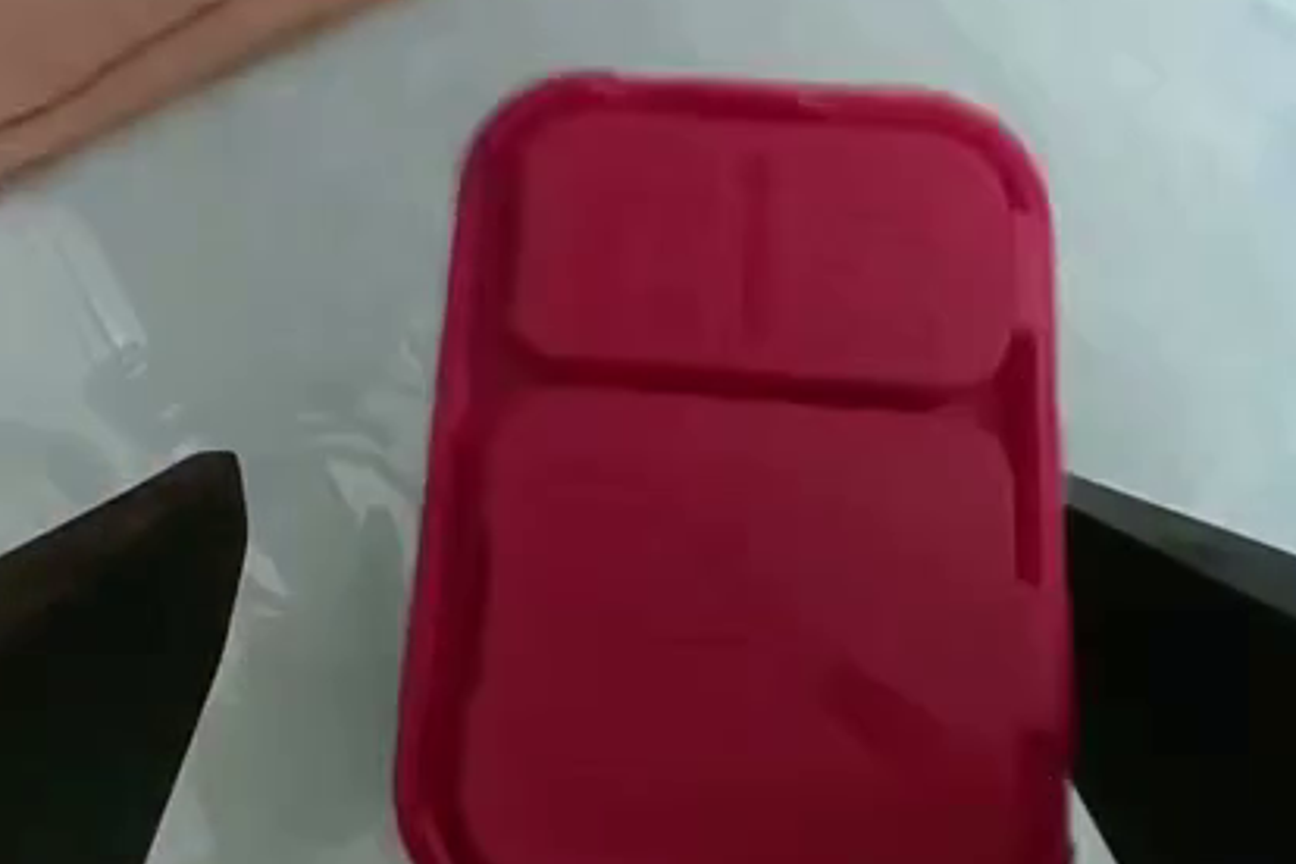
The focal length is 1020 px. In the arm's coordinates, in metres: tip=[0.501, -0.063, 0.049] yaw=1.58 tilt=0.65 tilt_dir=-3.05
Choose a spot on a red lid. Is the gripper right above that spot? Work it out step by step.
Red lid: pixel (737, 687)
Where the gripper would land: (615, 493)
Offset right in the picture ~ 0.008 m
Offset up in the picture ~ -0.018 m
Picture right, in the arm's axes = (cos(yaw), sin(yaw)) = (cos(1.58), sin(1.58)) = (-0.009, 1.000)
Picture up, in the arm's axes = (-sin(yaw), cos(yaw)) = (-1.000, -0.009)
Move = offset right * picture right + offset up * picture up = 0.008 * (-0.009, 1.000) + (-0.018) * (-1.000, -0.009) = (0.018, 0.008) m
Target = tip + move = (0.501, -0.063) + (0.018, 0.008) = (0.519, -0.055) m
Distance to move = sqrt(0.018**2 + 0.008**2) = 0.01970 m
Lined up (within 0.02 m)? 0.01970 < 0.02, so yes
